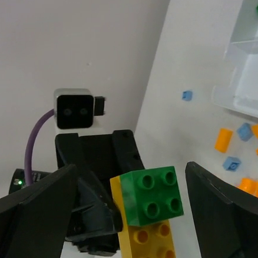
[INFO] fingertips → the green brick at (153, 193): 0.9 in
